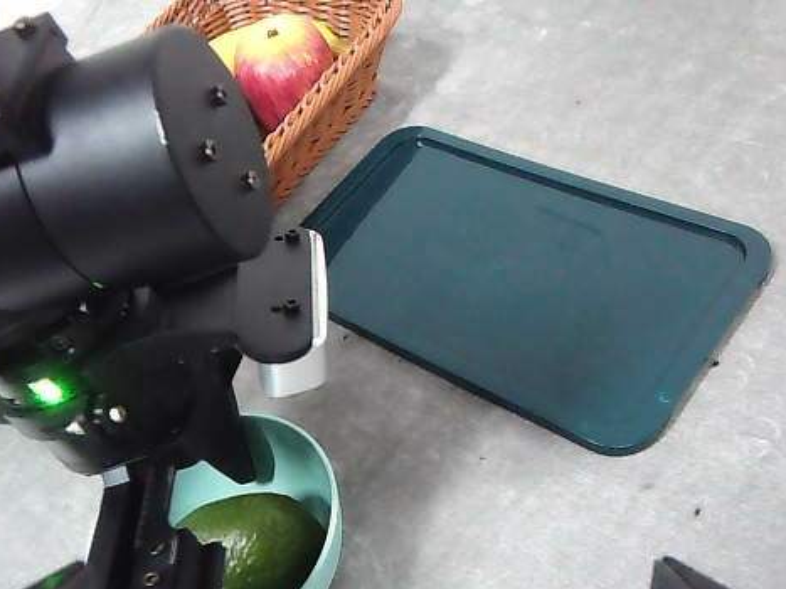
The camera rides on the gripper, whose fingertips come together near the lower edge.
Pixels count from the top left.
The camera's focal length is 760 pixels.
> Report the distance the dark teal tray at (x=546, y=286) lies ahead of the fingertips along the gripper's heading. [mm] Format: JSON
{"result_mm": 329}
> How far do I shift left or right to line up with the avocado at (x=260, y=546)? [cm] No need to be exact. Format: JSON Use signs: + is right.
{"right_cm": -5}
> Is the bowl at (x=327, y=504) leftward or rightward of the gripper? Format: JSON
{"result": "left"}
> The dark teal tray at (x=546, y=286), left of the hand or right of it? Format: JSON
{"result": "right"}
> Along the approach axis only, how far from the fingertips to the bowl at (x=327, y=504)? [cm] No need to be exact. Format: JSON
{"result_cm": 22}
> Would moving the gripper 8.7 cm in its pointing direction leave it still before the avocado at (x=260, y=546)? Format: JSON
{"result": true}
